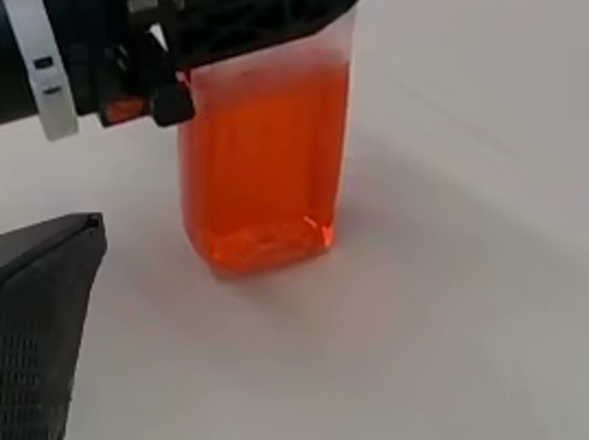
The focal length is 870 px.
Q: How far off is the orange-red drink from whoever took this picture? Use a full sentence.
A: From where the picture was taken, the orange-red drink is about 31 cm away.
